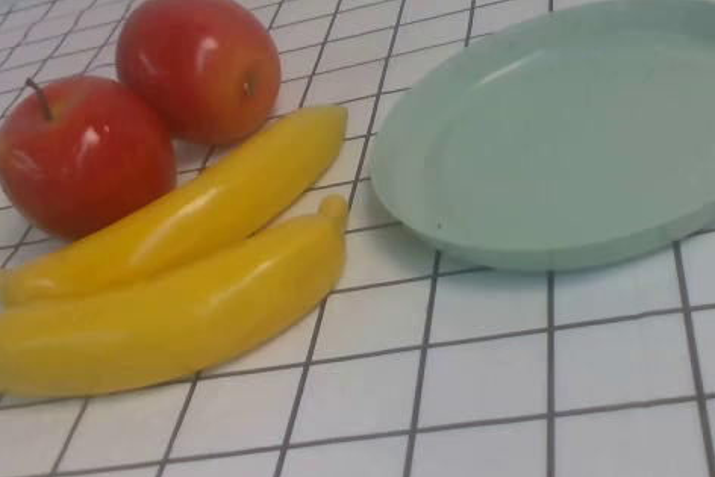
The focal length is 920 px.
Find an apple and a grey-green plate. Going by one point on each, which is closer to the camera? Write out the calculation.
Apple: pixel (196, 55), depth ~ 45.6 cm
Grey-green plate: pixel (593, 132), depth ~ 40.9 cm
Comparison: 40.9 < 45.6
Answer: grey-green plate
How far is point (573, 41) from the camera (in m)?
0.46
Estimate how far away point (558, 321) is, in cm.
33.6
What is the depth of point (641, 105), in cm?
41.3
